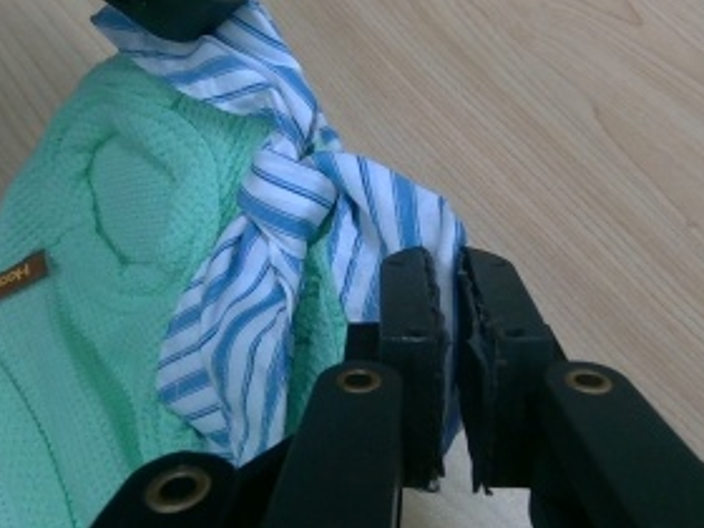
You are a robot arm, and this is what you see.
the garment at (38, 373) depth value: 7 inches
range to the surface at (644, 124): 8 inches
the surface at (147, 16) distance to camera: 5 inches
3D distance between the garment at (38, 373) and the surface at (230, 413): 4 inches
line length the surface at (172, 129) to the surface at (290, 328): 3 inches
